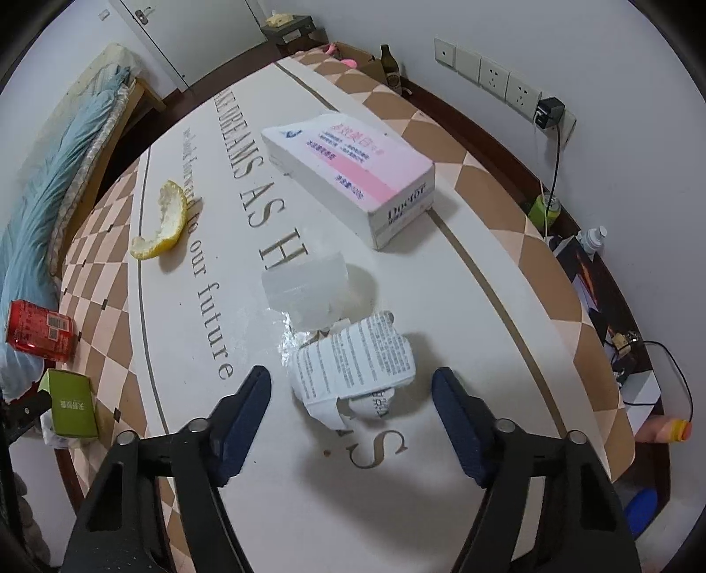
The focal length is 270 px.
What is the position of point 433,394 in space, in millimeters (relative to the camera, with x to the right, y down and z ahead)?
(37, 44, 115)

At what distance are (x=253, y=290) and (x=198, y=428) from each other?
9.9 centimetres

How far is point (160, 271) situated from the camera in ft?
0.604

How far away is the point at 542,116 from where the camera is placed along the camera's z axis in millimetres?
313

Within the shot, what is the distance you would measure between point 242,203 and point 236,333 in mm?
96

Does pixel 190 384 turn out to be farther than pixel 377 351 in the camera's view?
Yes

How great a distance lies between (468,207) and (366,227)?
64 mm

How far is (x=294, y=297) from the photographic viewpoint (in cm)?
12.8

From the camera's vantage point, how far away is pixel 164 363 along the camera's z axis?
0.158m

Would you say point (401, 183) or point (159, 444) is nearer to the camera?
point (159, 444)

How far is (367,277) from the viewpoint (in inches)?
5.61

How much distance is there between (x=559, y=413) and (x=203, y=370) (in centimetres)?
20.5

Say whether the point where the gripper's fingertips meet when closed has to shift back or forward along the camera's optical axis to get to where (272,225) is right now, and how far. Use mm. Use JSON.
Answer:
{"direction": "forward", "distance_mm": 38}

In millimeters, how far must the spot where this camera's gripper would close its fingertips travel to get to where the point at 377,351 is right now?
34

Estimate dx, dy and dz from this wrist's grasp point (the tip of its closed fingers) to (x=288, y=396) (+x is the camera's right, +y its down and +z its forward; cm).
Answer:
(-3.4, 1.4, 0.4)

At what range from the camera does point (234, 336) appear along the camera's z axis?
5.92 inches

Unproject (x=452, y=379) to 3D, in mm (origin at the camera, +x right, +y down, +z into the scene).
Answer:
(40, 32, 99)

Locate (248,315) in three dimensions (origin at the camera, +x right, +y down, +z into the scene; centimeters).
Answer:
(-6.0, 0.9, 15.2)

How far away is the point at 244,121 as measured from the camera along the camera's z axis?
221mm

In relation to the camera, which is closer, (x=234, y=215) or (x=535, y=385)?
(x=535, y=385)

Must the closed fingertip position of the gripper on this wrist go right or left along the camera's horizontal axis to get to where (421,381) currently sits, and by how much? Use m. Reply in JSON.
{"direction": "right", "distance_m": 0.032}

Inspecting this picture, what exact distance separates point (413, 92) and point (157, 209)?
0.911m

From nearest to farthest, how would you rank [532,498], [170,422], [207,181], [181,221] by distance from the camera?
[532,498]
[170,422]
[181,221]
[207,181]

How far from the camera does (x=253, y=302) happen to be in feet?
0.504

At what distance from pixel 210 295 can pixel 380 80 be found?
89.4 centimetres

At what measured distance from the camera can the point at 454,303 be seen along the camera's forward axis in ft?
0.422

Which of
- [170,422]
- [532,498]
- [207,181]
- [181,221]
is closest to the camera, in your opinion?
[532,498]
